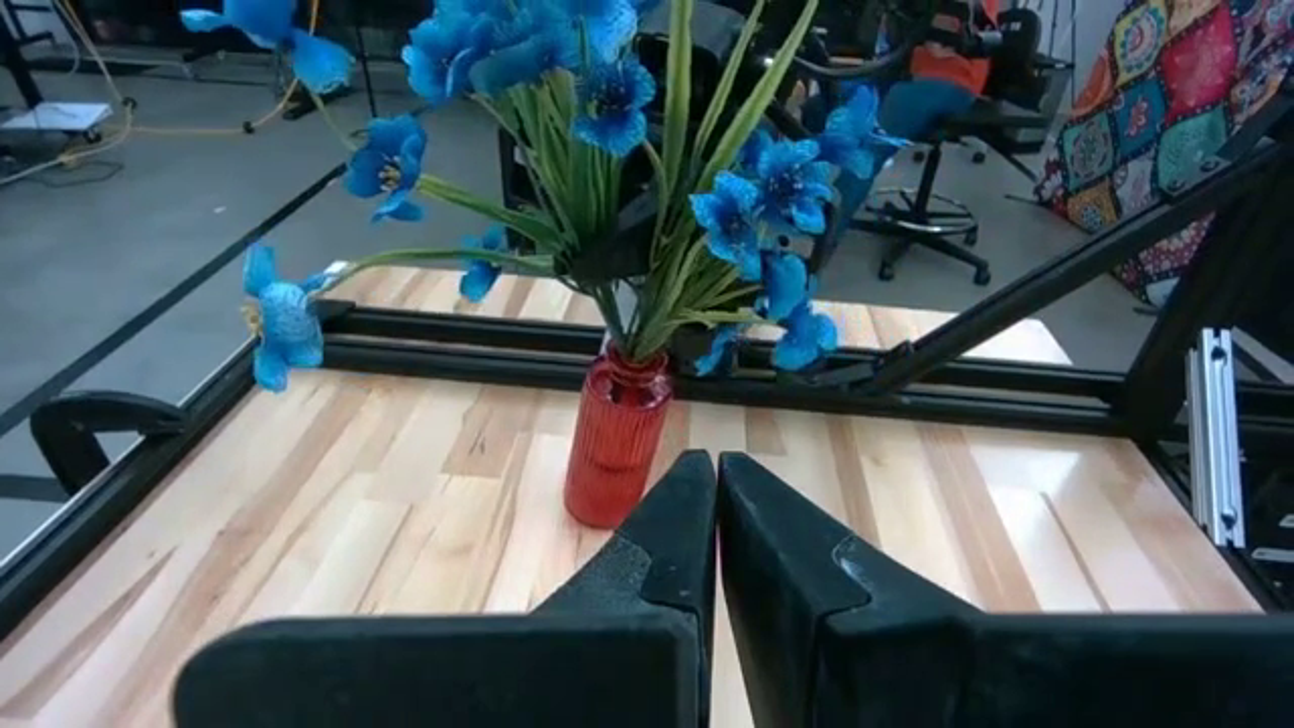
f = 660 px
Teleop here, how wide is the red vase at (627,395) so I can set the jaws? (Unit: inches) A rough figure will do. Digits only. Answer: 2
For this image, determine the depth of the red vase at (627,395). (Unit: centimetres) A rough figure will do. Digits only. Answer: 38
